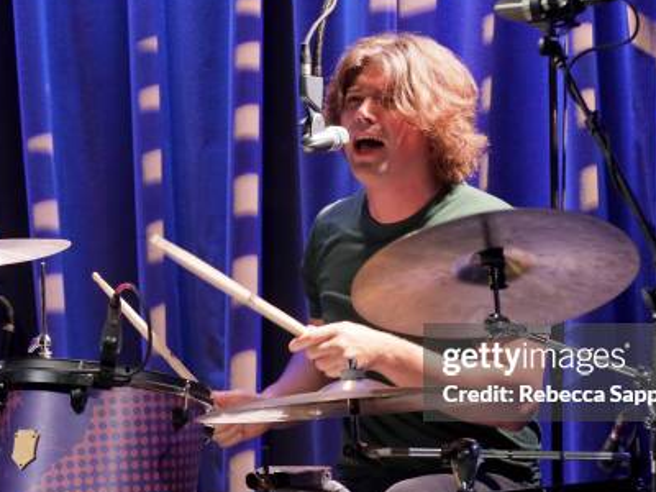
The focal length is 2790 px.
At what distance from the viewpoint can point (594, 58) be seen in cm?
683

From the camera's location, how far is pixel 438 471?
6.04 m

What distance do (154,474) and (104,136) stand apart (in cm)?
246

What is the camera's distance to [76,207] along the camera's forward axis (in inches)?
294

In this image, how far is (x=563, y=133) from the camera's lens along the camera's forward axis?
255 inches

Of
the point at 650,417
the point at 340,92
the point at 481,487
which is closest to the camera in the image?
the point at 650,417

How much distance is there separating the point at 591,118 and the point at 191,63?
2.55m

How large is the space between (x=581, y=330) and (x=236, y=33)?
1.38 m

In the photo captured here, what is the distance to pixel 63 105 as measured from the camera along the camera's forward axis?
746 centimetres

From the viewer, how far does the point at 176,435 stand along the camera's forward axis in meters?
5.27

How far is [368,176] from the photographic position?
6352 millimetres

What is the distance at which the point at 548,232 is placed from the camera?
179 inches

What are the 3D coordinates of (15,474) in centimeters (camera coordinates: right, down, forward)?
(-57, 42, 510)

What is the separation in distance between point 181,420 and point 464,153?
4.53 ft

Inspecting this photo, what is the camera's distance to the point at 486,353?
17.8ft

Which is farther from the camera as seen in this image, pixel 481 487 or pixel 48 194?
pixel 48 194

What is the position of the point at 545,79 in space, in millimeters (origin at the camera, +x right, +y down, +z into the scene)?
(540, -414, 6939)

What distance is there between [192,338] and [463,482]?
2.57 m

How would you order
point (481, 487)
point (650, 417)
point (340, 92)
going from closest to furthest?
point (650, 417) < point (481, 487) < point (340, 92)

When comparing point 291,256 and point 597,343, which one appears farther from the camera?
point 291,256

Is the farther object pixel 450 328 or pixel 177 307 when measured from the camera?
pixel 177 307

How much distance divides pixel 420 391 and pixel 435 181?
5.35 feet

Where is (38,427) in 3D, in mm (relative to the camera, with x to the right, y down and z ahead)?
(-530, 332, 5113)
